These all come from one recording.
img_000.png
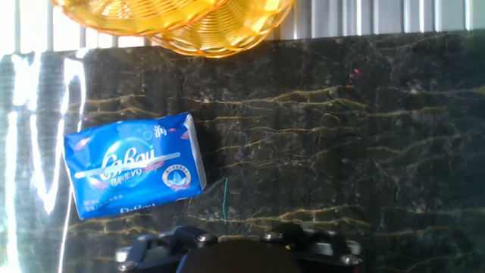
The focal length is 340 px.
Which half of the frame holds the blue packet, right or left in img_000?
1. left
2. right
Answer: 1
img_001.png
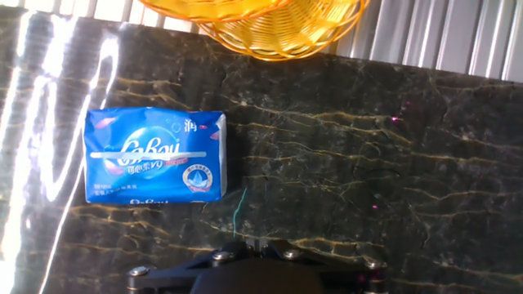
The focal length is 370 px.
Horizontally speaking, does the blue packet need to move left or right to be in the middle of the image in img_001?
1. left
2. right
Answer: 2
